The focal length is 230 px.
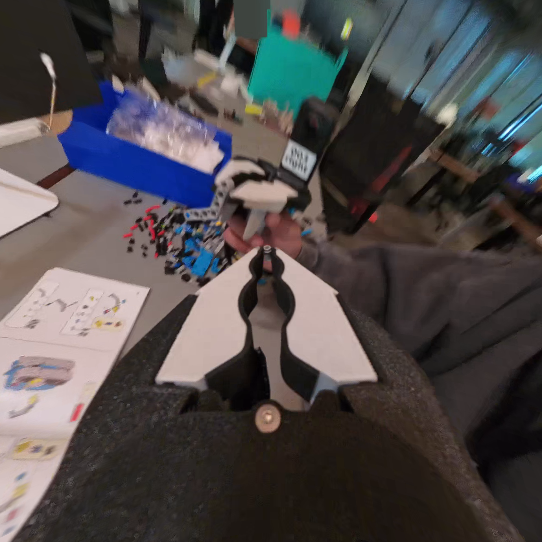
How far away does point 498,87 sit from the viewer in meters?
4.31

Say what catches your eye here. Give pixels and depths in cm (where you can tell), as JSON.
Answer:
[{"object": "small grey peg", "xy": [266, 249]}, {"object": "grey tabletop", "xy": [88, 223], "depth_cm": 38.4}]

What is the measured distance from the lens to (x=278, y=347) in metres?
0.38

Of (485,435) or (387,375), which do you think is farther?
(485,435)

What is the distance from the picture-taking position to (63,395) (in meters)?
0.24

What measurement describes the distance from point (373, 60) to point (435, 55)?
114.4cm

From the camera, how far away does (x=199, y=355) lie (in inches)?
2.74

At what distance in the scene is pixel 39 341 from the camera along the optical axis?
259 millimetres

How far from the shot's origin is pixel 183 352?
7.1 centimetres

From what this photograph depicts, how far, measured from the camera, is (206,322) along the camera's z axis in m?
0.08

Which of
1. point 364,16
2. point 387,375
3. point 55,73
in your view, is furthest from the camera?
point 364,16

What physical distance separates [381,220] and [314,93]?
188.2 cm

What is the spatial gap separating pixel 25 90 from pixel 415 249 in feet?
1.91

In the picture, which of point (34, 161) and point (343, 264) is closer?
point (343, 264)

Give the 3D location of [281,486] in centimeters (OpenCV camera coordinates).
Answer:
(0.2, 4.0, 4.2)

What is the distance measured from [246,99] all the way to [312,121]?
44.28 inches

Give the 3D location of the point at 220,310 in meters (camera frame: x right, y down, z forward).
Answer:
(-0.019, 0.015, 0.086)

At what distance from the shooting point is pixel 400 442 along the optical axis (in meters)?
0.05
